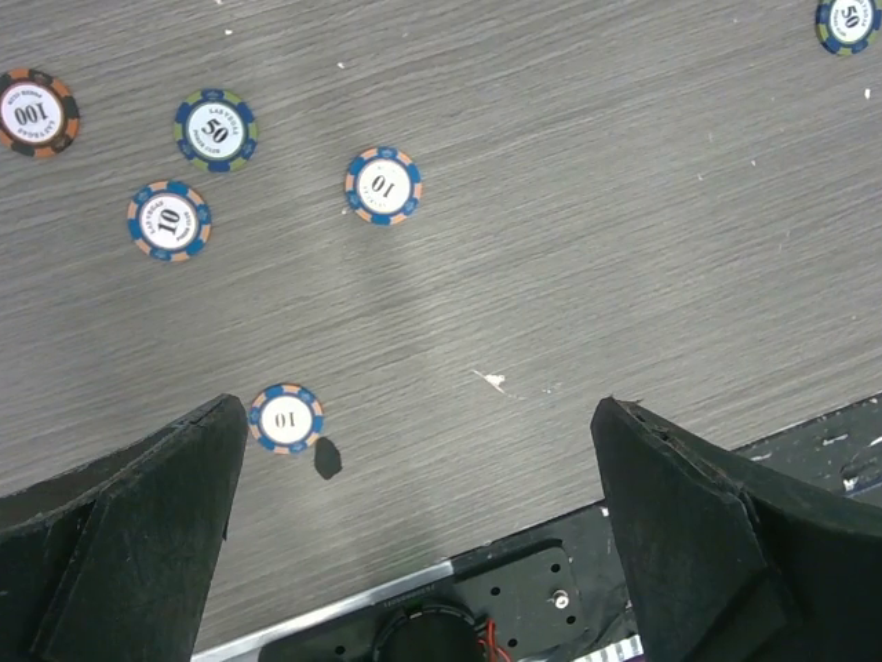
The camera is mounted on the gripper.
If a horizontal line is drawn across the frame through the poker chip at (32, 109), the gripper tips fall below it.
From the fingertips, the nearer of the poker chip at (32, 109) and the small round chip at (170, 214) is the small round chip.
